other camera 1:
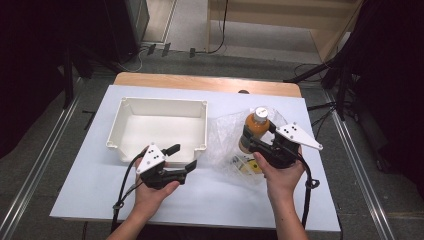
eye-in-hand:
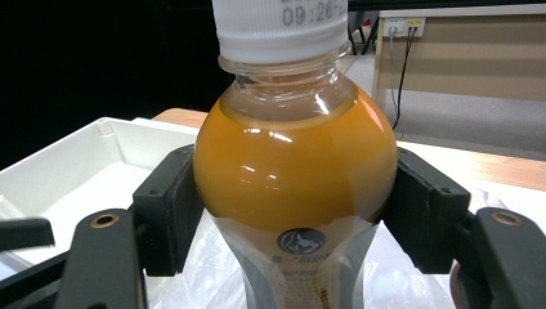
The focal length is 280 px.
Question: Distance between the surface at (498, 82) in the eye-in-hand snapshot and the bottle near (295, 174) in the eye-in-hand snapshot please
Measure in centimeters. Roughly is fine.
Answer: Looks like 159cm.

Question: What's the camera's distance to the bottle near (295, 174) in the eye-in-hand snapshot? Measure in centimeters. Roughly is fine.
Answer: Approximately 6cm.

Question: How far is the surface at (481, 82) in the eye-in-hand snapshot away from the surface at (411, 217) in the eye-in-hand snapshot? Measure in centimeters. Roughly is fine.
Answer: That's roughly 154cm.

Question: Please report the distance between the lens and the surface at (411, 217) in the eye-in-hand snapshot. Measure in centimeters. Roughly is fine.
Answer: It's roughly 8cm from the lens.

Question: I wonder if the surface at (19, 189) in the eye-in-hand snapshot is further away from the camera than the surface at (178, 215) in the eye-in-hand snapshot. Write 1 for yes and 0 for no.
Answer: 1

